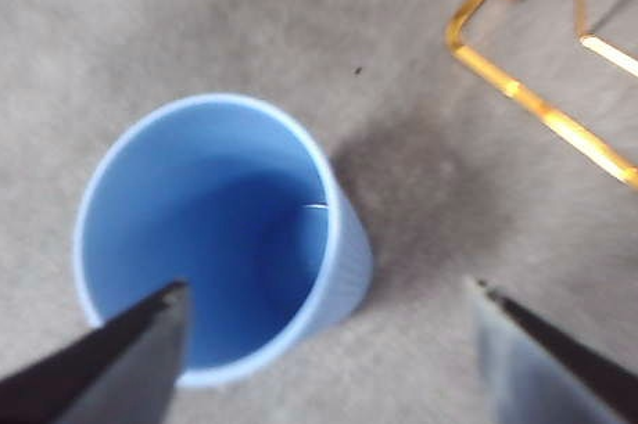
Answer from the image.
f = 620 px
Input: Please tell me how far I should go up or down in the tool frame to center on the rack at (x=605, y=53). A rough figure will do.
Output: 1 inch up.
Input: How far is the rack at (x=605, y=53) laterally from where the fingertips are? A rough figure will do.
Output: 4 inches right.
Input: How far away from the viewer does the rack at (x=605, y=53) sit? A rough figure will do.
Output: 10 inches.
